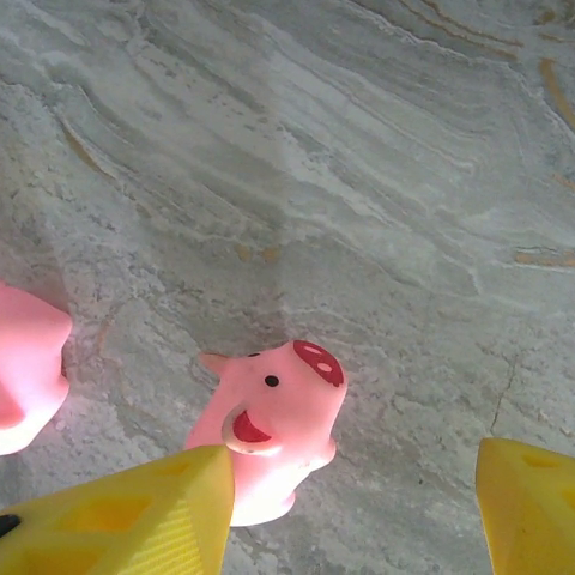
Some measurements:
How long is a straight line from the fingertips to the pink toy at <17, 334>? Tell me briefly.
approx 9.1cm
